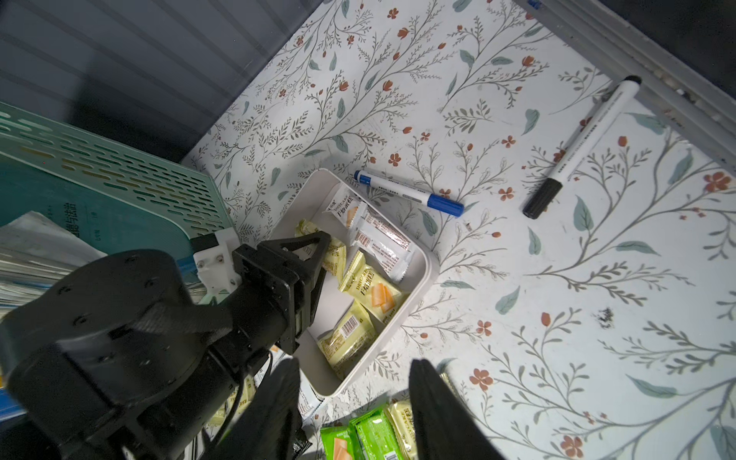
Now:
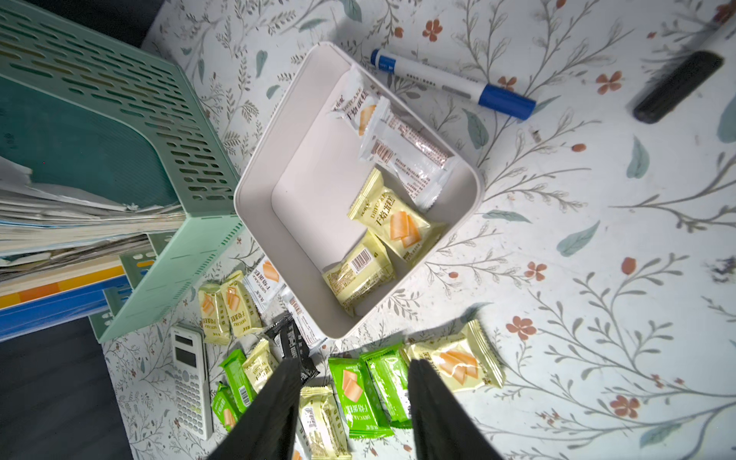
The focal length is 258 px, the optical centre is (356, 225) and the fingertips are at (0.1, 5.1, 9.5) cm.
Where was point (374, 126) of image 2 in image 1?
[357, 221]
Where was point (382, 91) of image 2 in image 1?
[361, 199]
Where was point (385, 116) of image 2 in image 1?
[363, 214]
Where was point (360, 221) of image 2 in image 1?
[348, 292]
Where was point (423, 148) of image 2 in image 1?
[392, 236]
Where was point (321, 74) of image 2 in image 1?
[319, 187]
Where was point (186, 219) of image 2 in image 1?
[206, 294]
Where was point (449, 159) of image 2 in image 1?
[410, 243]
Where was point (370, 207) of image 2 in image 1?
[356, 281]
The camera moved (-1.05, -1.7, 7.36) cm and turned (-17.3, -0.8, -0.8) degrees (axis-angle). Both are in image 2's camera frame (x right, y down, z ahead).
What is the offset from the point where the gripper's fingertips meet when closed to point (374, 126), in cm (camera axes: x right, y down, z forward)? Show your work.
Same point in image 1: (357, 221)
Lens distortion: small, but non-square pixels can throw off triangulation
Estimated depth ≈ 22.1 cm
Right of the camera ≈ 1.5 cm
Down from the camera ≈ -7.9 cm
Offset = (right, down, depth) - fingertips = (1.5, -7.9, 22.1) - (0.1, 5.1, 9.5) = (1.4, -13.0, 12.6) cm
Between the fingers? no
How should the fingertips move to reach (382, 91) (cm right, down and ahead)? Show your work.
Same point in image 1: (361, 199)
Lens distortion: small, but non-square pixels can throw off triangulation
Estimated depth ≈ 21.4 cm
Right of the camera ≈ 2.2 cm
Down from the camera ≈ -10.3 cm
Offset = (right, down, depth) - fingertips = (2.2, -10.3, 21.4) - (0.1, 5.1, 9.5) = (2.1, -15.4, 11.9) cm
Between the fingers? no
